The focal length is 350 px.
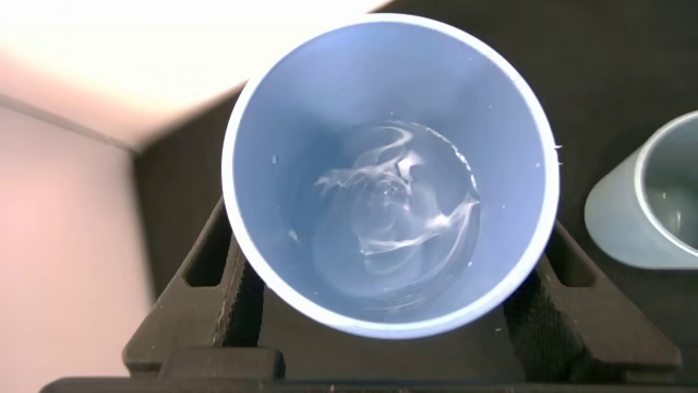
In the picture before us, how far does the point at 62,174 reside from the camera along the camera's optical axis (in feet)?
1.176

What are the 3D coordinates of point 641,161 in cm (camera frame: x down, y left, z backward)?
(-1.6, -14.0, -16.3)

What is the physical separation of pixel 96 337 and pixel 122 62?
261 mm

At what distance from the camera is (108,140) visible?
42.4 cm

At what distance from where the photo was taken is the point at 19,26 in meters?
0.287

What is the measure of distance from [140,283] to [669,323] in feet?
1.501

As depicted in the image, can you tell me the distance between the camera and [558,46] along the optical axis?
0.290 metres

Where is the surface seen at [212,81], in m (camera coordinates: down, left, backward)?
(-0.127, 0.145, -0.392)

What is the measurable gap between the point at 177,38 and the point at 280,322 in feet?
0.937

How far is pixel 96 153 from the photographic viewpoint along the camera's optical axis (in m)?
0.406

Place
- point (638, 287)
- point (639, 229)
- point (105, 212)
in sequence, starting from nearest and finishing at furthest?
point (639, 229)
point (638, 287)
point (105, 212)

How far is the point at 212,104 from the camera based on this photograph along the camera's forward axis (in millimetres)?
411

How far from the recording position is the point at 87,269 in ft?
1.113

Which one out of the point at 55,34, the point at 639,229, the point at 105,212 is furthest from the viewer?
the point at 105,212

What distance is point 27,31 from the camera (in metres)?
0.292

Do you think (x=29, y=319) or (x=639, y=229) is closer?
(x=639, y=229)

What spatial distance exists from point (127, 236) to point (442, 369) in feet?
1.159

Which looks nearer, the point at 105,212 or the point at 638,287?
the point at 638,287

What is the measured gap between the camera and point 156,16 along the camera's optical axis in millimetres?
312

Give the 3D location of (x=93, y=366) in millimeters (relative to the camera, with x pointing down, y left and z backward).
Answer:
(150, 219, -306)

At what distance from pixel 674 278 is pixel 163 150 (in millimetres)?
489

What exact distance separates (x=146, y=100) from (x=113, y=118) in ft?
0.154

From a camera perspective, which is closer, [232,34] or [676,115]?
[676,115]
